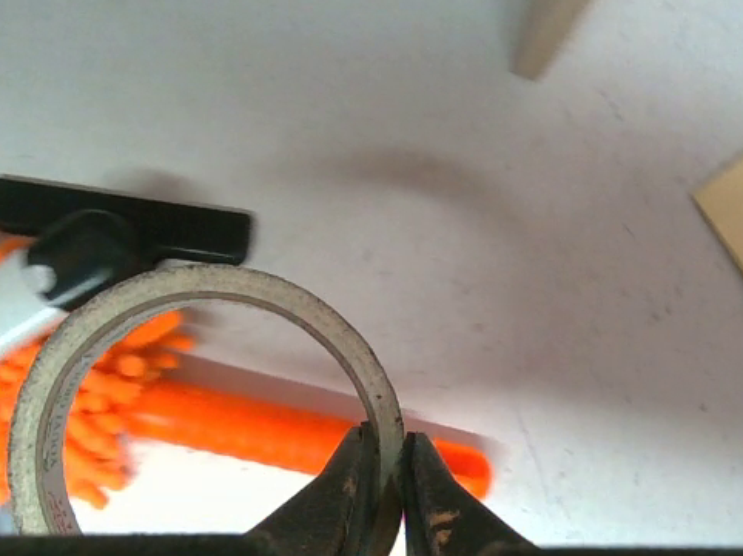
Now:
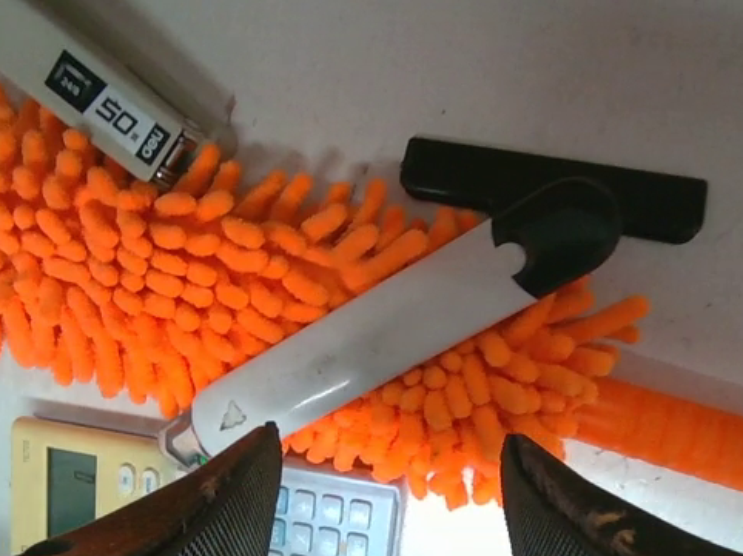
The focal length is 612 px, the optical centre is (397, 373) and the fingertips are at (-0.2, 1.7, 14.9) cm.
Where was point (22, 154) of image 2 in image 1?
out of view
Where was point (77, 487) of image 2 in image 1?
out of view
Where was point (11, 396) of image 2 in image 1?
out of view
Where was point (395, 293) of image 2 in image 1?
out of view
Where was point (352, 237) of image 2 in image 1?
out of view
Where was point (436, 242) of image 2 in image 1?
out of view
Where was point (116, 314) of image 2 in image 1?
out of view
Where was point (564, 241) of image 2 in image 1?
[83, 261]
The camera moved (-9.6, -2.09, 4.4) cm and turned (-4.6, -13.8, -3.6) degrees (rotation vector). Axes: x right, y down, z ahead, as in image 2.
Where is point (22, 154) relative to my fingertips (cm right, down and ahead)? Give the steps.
In image 1: out of view, so can't triangulate
Depth by eye ~ 20.4 cm
Right of the camera ~ -12.7 cm
Down from the camera ~ -7.4 cm
Offset = (right, down, depth) - fingertips = (-12.7, -7.4, 20.4) - (-0.2, 1.7, 14.9) = (-12.5, -9.1, 5.5) cm
Between the fingers? no
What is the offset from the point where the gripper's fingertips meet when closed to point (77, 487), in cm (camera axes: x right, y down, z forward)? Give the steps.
In image 1: out of view, so can't triangulate
Depth by eye ~ 24.4 cm
Right of the camera ~ -12.9 cm
Down from the camera ~ 4.6 cm
Offset = (right, down, depth) - fingertips = (-12.9, 4.6, 24.4) - (-0.2, 1.7, 14.9) = (-12.7, 2.9, 9.5) cm
Between the fingers? no
